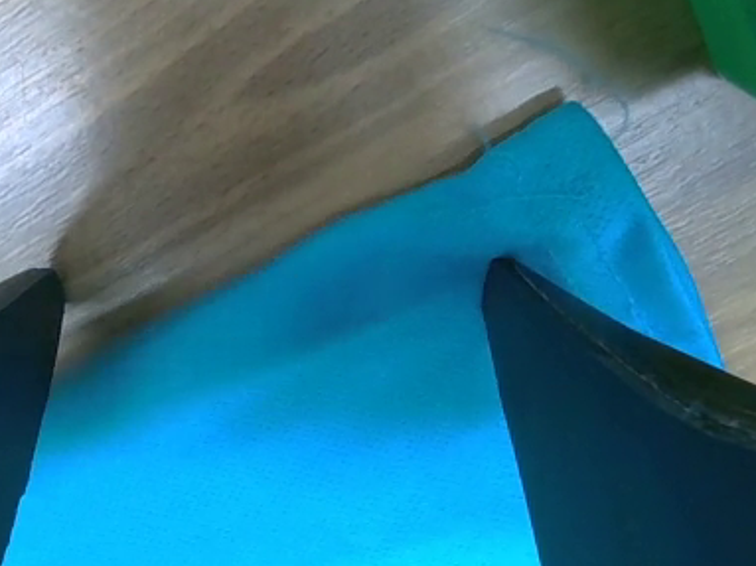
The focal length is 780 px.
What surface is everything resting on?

A wood-grain surface

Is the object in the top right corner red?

No, the object in the top right corner is green.

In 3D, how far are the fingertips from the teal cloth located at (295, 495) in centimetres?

4.9 cm.

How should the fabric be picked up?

Pinch a corner or edge gently

